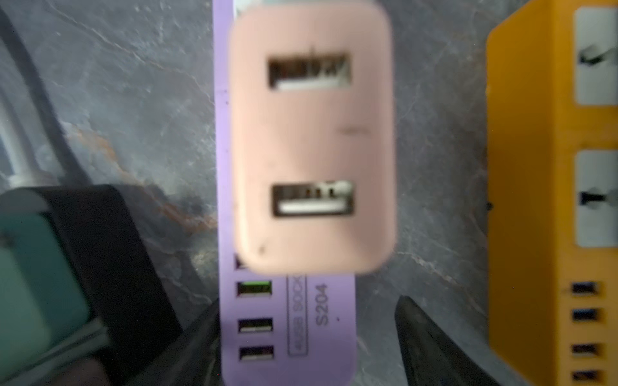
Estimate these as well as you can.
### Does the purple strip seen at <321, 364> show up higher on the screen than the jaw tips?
Nope

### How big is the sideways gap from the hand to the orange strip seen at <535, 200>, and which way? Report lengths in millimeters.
91 millimeters to the right

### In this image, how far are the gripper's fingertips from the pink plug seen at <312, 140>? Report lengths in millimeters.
~84 millimeters

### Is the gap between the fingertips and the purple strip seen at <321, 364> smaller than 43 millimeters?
Yep

